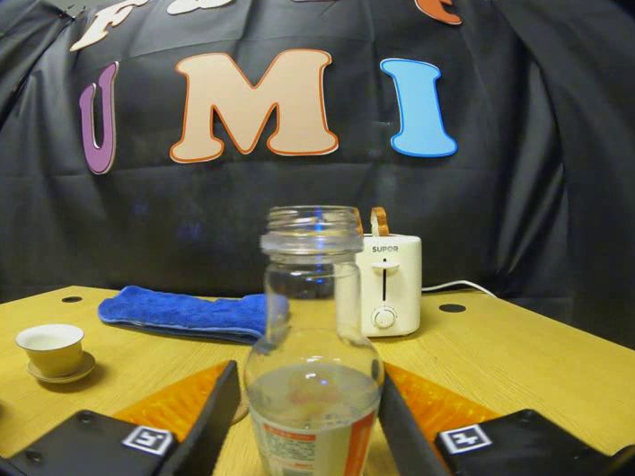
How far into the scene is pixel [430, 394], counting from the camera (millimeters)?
100mm
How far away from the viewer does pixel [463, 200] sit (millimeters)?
603mm
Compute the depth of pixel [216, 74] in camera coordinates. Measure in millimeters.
564mm
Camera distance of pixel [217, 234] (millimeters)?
604mm
